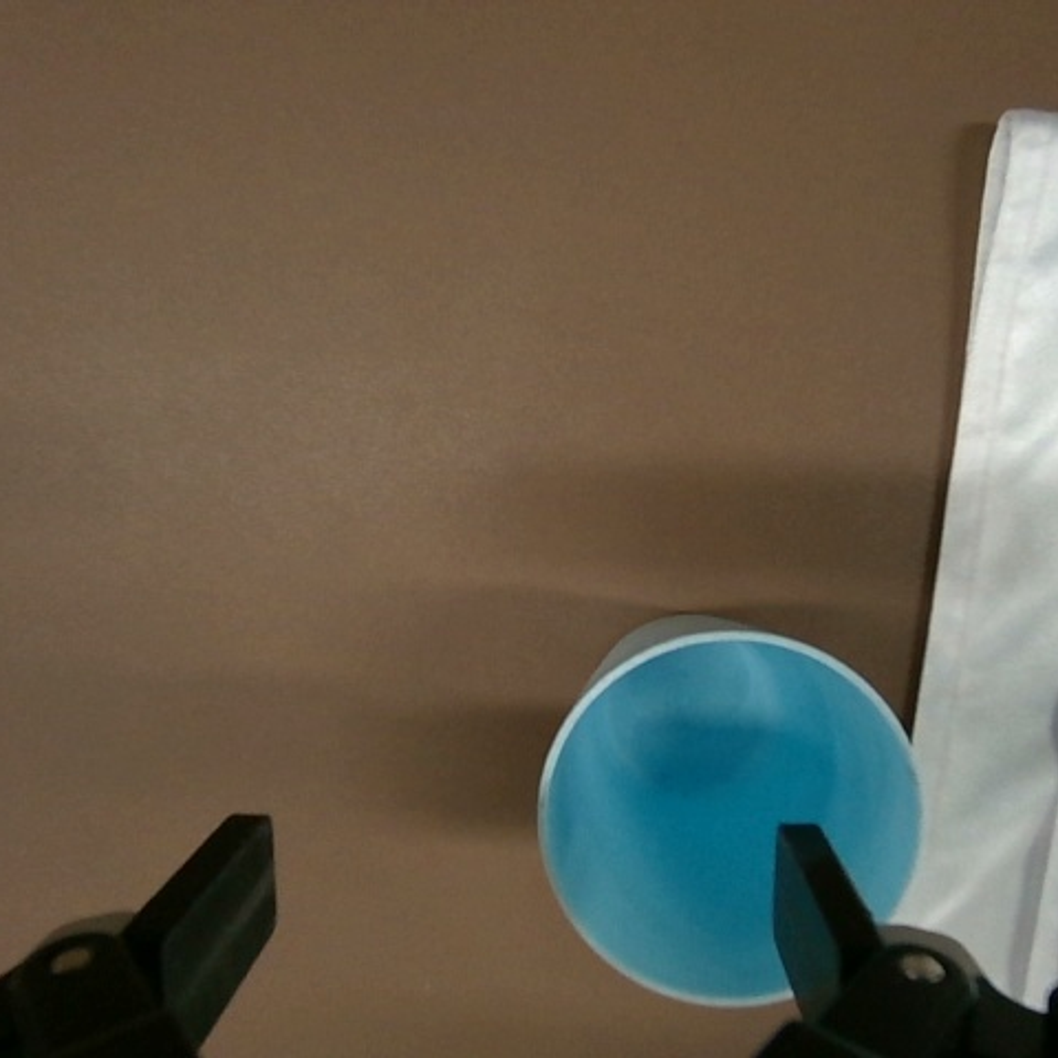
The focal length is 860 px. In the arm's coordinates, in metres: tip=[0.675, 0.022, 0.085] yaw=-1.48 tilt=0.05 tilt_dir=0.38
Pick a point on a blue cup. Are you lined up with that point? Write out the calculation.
Blue cup: pixel (730, 812)
Spot straight below the gripper: (530, 842)
Gap right in the picture ≈ 0.051 m
Gap up in the picture ≈ -0.018 m (as if seen from straight overhead; perspective puts the point's pixel above the landing spot)
Picture right, in the arm's axes = (cos(yaw), sin(yaw)) = (cos(-1.48), sin(-1.48)) = (0.091, -0.996)
Picture up, in the arm's axes = (-sin(yaw), cos(yaw)) = (0.996, 0.091)
Move = gap right × picture right + gap up × picture up = 0.051 × (0.091, -0.996) + (-0.018) × (0.996, 0.091) = (-0.013, -0.052) m
New position = tip + move = (0.675, 0.022) + (-0.013, -0.052) = (0.662, -0.030) m
Length of the move = √((-0.013)² + (-0.052)²) = 0.054 m
Lined up (within 0.02 m)? 0.054 ≥ 0.02, so no
